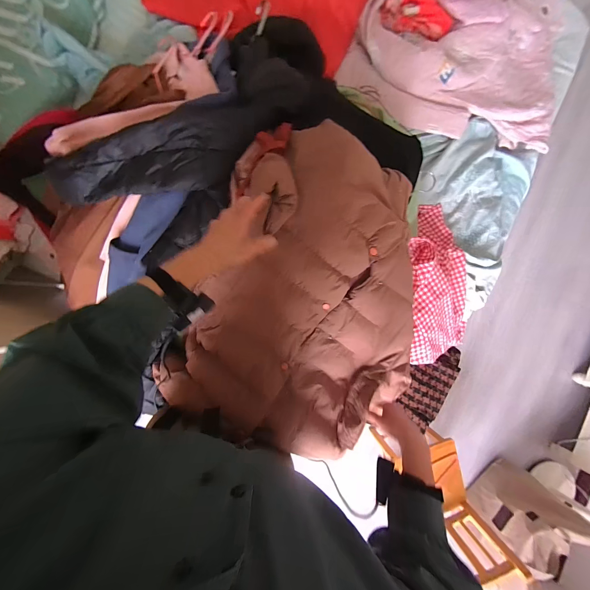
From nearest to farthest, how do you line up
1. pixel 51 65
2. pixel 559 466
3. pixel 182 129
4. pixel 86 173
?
pixel 182 129 < pixel 86 173 < pixel 51 65 < pixel 559 466

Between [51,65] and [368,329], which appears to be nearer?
[368,329]

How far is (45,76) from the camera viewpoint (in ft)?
2.470

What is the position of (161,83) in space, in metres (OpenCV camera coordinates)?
(-0.344, -0.546, 0.671)

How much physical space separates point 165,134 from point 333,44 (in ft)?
2.104

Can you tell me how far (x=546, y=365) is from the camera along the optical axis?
4.720 ft

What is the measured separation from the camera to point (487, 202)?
93.9 centimetres

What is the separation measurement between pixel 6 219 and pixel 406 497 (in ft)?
4.157

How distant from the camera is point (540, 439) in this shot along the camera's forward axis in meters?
1.447

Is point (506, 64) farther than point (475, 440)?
No

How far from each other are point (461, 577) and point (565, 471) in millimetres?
1677

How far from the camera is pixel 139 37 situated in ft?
2.820

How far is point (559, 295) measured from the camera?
4.772ft

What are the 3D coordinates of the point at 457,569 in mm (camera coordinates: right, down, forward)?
(212, 359, 340)

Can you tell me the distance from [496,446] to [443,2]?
6.417 ft

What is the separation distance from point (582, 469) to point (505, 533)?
0.612 m

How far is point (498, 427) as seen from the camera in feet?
4.633

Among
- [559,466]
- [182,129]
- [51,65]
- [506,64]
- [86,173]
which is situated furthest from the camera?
[559,466]

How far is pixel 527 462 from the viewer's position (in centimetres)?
145.0

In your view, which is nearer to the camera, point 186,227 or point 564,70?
point 186,227

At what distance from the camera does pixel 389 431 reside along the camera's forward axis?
0.495 metres

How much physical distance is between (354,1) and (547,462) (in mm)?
2238

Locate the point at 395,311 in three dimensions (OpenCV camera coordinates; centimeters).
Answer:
(24.2, 3.9, 62.8)
